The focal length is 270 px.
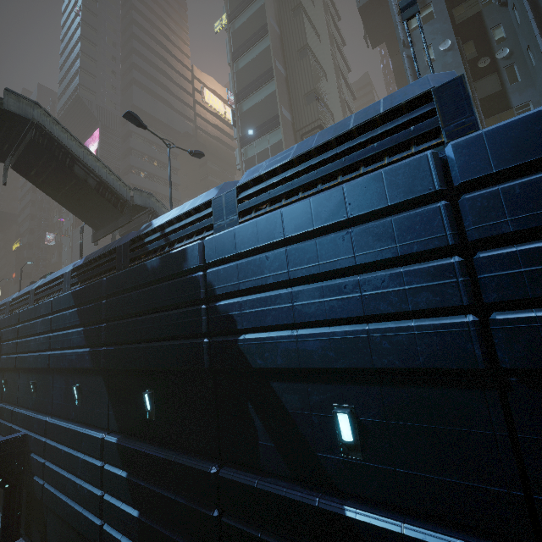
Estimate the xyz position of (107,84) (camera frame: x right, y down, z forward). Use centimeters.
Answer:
(-2646, -3015, 4375)

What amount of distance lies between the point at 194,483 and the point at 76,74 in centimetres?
5671

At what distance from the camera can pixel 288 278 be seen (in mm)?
5992

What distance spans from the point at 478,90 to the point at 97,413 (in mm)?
27612

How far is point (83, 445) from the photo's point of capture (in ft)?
35.5

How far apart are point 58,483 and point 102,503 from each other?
3.95m

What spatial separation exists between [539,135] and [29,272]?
70594 millimetres

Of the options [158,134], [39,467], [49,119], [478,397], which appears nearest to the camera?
[478,397]

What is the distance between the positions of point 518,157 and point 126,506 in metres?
13.4

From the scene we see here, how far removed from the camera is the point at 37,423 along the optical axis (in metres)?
14.0

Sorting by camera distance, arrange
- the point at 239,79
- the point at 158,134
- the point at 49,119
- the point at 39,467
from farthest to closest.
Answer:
the point at 158,134
the point at 239,79
the point at 49,119
the point at 39,467

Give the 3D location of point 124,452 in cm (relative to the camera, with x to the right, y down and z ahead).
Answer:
(-489, 607, 906)

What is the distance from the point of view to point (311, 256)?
225 inches

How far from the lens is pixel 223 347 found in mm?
6910

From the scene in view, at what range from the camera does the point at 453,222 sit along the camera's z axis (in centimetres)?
435

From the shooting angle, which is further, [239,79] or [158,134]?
[158,134]

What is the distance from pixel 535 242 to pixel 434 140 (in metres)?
2.45

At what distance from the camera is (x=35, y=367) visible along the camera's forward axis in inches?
591

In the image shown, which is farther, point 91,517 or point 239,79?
point 239,79

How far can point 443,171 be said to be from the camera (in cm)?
482

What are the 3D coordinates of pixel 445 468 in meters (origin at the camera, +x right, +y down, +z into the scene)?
(2.72, 3.09, 4.23)

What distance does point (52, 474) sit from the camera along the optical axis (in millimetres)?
12250

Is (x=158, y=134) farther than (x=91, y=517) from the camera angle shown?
Yes
